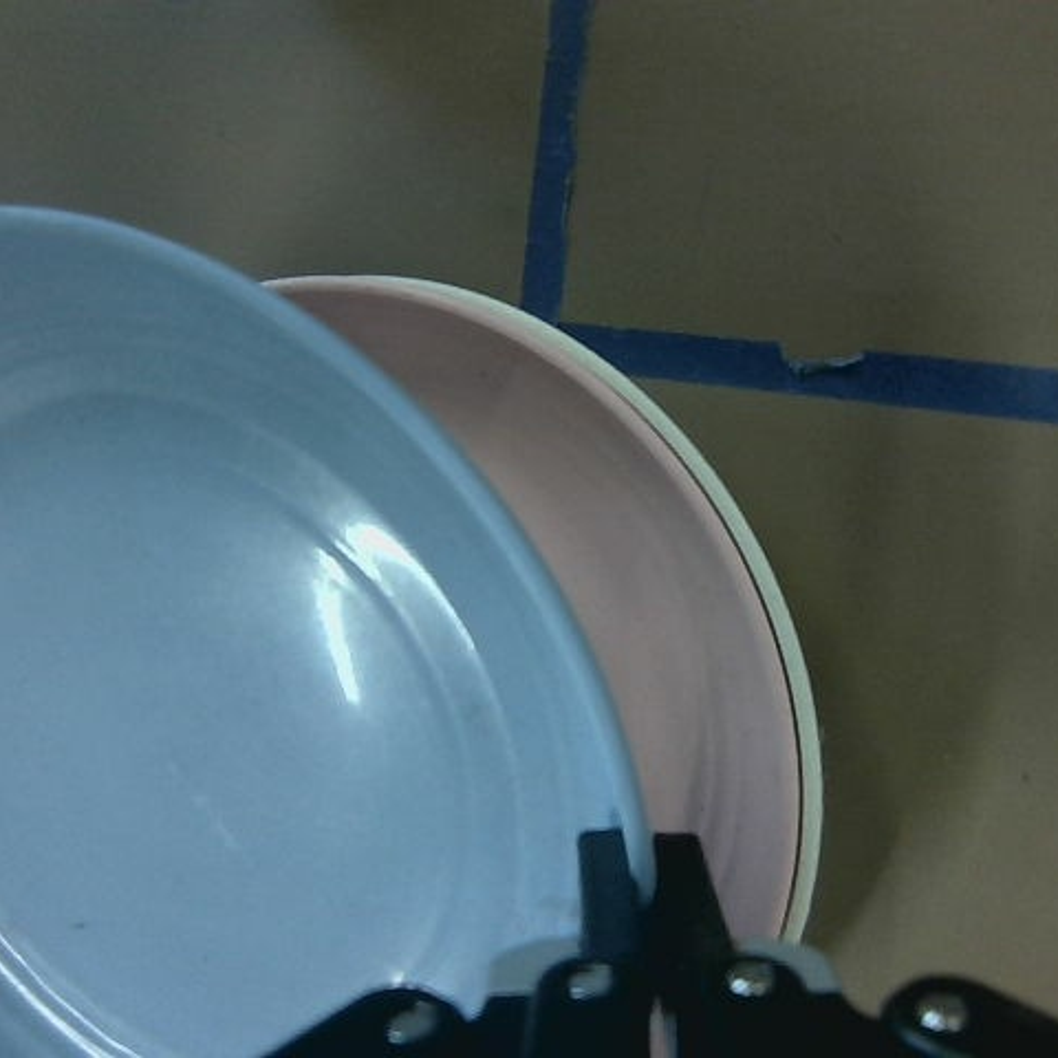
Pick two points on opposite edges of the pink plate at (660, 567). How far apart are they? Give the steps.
True size ~ 13.0 cm
Edge pixels: (426, 283), (816, 839)
Size in pixels = sqrt((816 - 426)**2 + (839 - 283)**2) = 679 px
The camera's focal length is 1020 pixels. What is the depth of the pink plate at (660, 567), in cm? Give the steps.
Depth = focal length * true size / size in pixels = 1020 * 13.0 / 679 = 19.5 cm
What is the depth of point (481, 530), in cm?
16.1
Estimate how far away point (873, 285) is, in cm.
19.8
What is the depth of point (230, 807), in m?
0.191
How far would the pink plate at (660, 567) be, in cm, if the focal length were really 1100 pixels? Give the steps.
Depth = focal length * true size / size in pixels = 1100 * 13.0 / 679 = 21.1 cm
